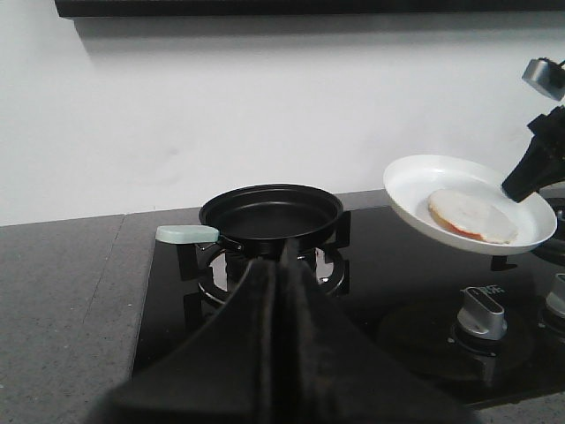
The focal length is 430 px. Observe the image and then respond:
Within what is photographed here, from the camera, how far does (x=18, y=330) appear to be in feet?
1.443

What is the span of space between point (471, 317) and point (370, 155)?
444 millimetres

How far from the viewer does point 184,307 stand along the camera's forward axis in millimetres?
467

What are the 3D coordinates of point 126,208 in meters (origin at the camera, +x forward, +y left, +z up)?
(0.742, 0.267, -0.027)

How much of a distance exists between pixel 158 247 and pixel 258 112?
0.916ft

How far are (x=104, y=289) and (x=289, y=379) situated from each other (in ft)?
1.601

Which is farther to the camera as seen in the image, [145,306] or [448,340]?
[145,306]

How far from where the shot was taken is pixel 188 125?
714 mm

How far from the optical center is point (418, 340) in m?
0.404

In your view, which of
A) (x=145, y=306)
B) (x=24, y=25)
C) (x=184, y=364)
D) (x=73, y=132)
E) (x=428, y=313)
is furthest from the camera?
(x=73, y=132)

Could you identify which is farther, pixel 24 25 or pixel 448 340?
pixel 24 25

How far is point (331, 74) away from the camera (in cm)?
73.6

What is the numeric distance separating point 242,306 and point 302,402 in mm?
29

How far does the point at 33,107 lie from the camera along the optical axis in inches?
25.66

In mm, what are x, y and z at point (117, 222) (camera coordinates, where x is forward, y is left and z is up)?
(710, 270, -48)

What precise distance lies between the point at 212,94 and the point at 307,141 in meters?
0.186

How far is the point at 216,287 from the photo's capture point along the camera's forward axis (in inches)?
18.99

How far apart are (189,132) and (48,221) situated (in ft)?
0.899

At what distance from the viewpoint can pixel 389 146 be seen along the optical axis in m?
0.810

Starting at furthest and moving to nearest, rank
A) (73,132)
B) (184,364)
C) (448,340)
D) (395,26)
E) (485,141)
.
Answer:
(485,141) > (395,26) > (73,132) > (448,340) > (184,364)

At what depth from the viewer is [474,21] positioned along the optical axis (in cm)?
75.9

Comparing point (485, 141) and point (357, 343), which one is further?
point (485, 141)

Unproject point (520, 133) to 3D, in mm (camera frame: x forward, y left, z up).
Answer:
(862, -468, 116)
